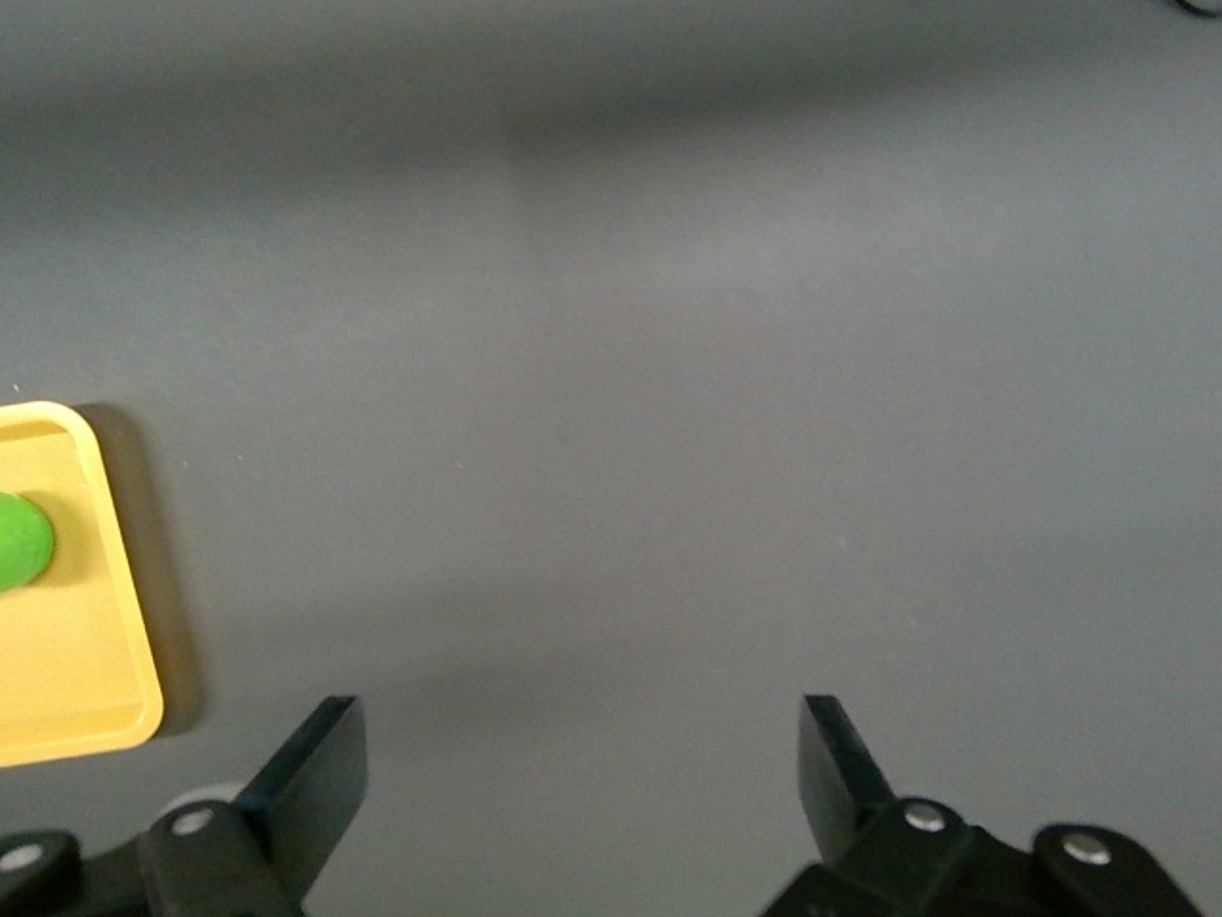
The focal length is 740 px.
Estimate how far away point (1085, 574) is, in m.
0.56
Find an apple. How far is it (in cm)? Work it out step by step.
Location: (18, 541)
Edges: (27, 501), (27, 583)
Size in the image = 583 - 501 = 82 px
True size: about 6.0 cm
Depth = focal length * true size / size in the image = 740 * 6.0 / 82 = 54.1 cm
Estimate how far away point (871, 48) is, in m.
0.51
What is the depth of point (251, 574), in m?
0.56
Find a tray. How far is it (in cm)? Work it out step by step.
Location: (96, 650)
Edges: (82, 415), (82, 755)
Size in the image = 755 - 415 = 340 px
True size: about 26.3 cm
Depth = focal length * true size / size in the image = 740 * 26.3 / 340 = 57.2 cm
